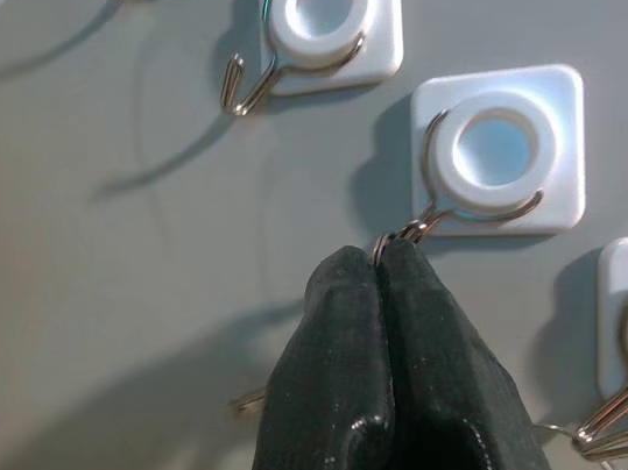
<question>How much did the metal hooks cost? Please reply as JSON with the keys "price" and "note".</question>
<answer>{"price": null, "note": "The photo doesn't show what the hooks cost, so I can't tell."}</answer>
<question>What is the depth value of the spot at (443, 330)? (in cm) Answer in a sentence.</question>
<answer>Seen from the camera, the spot at (443, 330) lies at a depth of 6.6 centimetres.</answer>
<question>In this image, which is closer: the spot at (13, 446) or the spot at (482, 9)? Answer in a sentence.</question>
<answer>Of the spot at (13, 446) and the spot at (482, 9), nearest the camera position is the spot at (482, 9).</answer>
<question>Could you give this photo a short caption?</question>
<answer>Gripper at a wall hook</answer>
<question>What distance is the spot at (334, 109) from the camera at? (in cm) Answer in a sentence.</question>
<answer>The distance between the lens and the spot at (334, 109) is 13.0 centimetres.</answer>
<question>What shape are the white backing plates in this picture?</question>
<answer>They are square with rounded corners.</answer>
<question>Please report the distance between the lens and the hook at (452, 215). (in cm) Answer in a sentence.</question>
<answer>The depth of the hook at (452, 215) is 11.7 centimetres.</answer>
